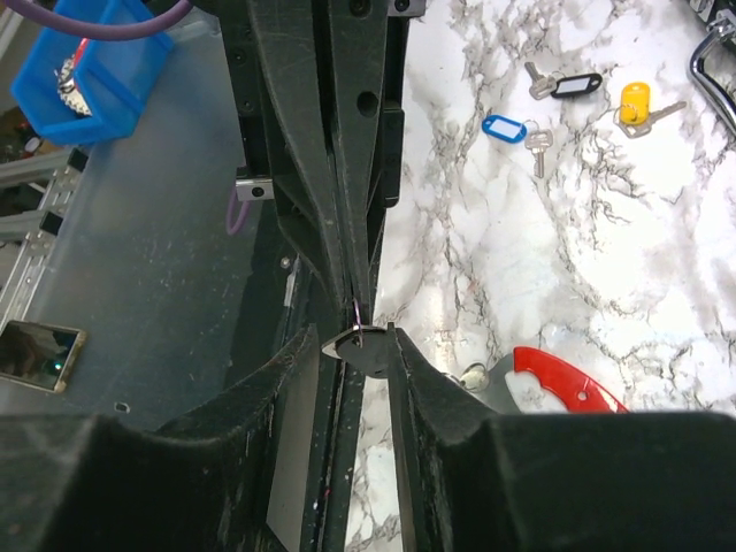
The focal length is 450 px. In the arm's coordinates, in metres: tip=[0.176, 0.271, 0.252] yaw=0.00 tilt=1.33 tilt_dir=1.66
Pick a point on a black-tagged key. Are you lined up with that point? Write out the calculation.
Black-tagged key: at (581, 85)
Going straight down, the gripper lands at: (367, 348)
Gap right in the image ≈ 0.134 m
Gap up in the image ≈ 0.294 m
Image right, in the arm's axes = (cos(yaw), sin(yaw)) = (cos(0.00), sin(0.00)) = (1.000, 0.000)
Image up, in the arm's axes = (-sin(yaw), cos(yaw)) = (0.000, 1.000)
Move = gap right × image right + gap up × image up = 0.134 × (1.000, 0.000) + 0.294 × (0.000, 1.000) = (0.134, 0.294) m
Target = tip + move = (0.176, 0.271) + (0.134, 0.294) = (0.310, 0.565) m
Distance to move = √(0.134² + 0.294²) = 0.323 m
Lined up (within 0.02 m)? 0.323 ≥ 0.02, so no
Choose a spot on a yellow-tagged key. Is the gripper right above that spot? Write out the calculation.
Yellow-tagged key: at (635, 94)
Going straight down, the gripper lands at: (367, 348)
Gap right in the image ≈ 0.176 m
Gap up in the image ≈ 0.273 m
Image right, in the arm's axes = (cos(yaw), sin(yaw)) = (cos(0.00), sin(0.00)) = (1.000, 0.000)
Image up, in the arm's axes = (-sin(yaw), cos(yaw)) = (0.000, 1.000)
Move = gap right × image right + gap up × image up = 0.176 × (1.000, 0.000) + 0.273 × (0.000, 1.000) = (0.176, 0.273) m
Target = tip + move = (0.176, 0.271) + (0.176, 0.273) = (0.352, 0.544) m
Distance to move = √(0.176² + 0.273²) = 0.325 m
Lined up (within 0.02 m)? 0.325 ≥ 0.02, so no
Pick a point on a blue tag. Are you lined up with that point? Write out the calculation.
Blue tag: at (499, 127)
Going straight down, the gripper lands at: (367, 348)
Gap right in the image ≈ 0.056 m
Gap up in the image ≈ 0.280 m
Image right, in the arm's axes = (cos(yaw), sin(yaw)) = (cos(0.00), sin(0.00)) = (1.000, 0.000)
Image up, in the arm's axes = (-sin(yaw), cos(yaw)) = (0.000, 1.000)
Move = gap right × image right + gap up × image up = 0.056 × (1.000, 0.000) + 0.280 × (0.000, 1.000) = (0.056, 0.280) m
Target = tip + move = (0.176, 0.271) + (0.056, 0.280) = (0.232, 0.551) m
Distance to move = √(0.056² + 0.280²) = 0.286 m
Lined up (within 0.02 m)? 0.286 ≥ 0.02, so no
